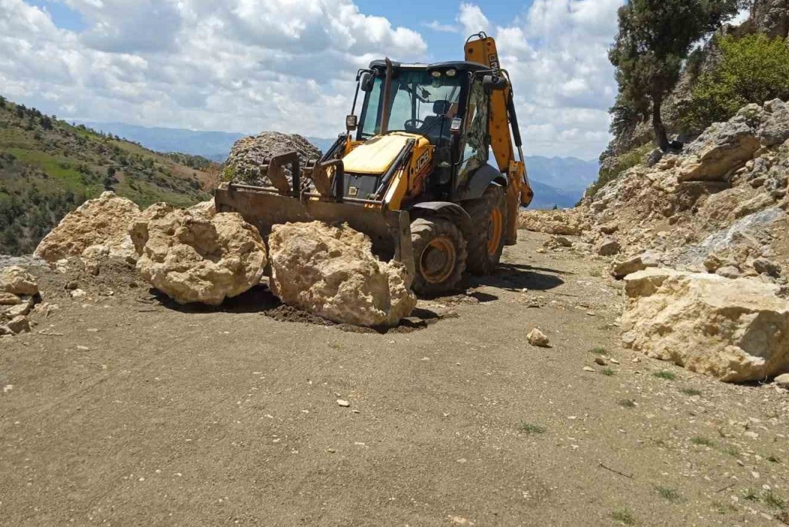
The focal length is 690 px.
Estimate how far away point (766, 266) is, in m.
8.77
